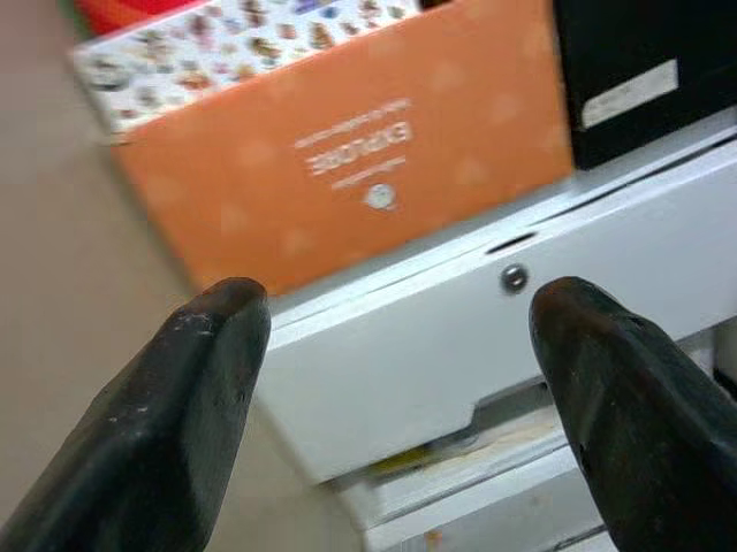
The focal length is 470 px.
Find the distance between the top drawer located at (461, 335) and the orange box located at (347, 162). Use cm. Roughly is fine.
17 centimeters.
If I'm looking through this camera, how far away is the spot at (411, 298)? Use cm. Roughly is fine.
37 centimeters.
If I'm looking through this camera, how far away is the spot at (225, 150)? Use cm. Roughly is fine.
30 centimeters.
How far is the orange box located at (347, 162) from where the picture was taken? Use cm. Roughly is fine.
32 centimeters.
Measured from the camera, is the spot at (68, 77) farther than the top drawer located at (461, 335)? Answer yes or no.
No.
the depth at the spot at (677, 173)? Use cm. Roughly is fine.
36 centimeters.
